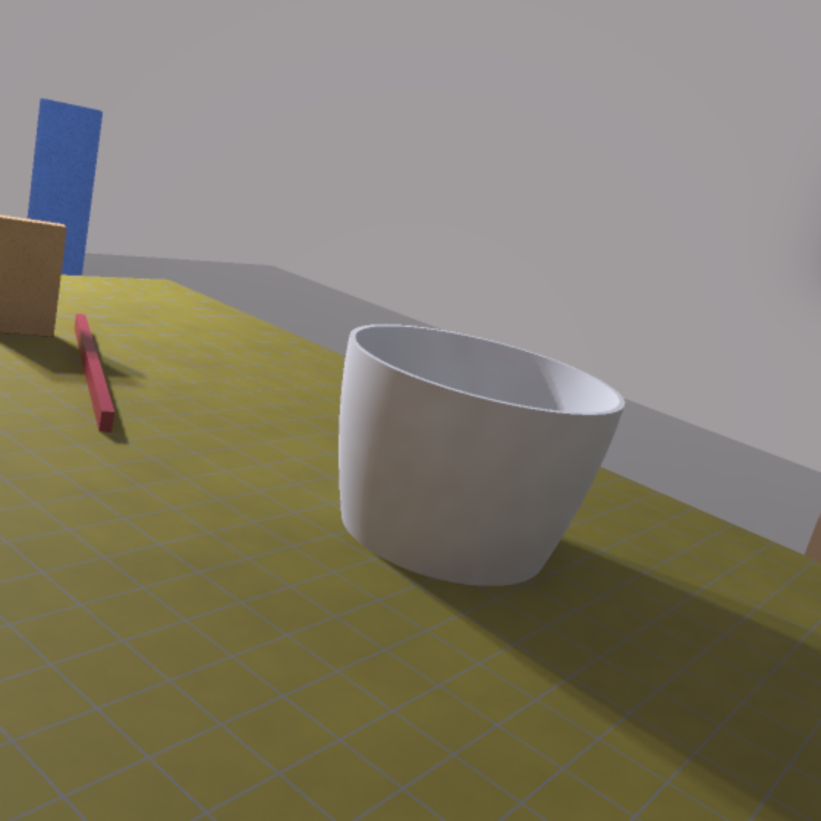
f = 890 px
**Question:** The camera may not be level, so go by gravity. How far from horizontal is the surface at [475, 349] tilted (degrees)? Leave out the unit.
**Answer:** 88

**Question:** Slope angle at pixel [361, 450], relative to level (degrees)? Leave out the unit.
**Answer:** 80

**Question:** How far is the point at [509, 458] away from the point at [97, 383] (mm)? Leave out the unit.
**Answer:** 368

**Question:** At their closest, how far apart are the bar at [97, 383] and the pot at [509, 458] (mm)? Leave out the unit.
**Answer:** 176

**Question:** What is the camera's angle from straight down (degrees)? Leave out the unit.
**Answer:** 74

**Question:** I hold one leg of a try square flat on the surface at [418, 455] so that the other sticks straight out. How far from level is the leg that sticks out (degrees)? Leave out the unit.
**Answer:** 7

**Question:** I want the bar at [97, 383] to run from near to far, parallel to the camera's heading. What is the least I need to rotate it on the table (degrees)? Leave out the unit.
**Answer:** 27

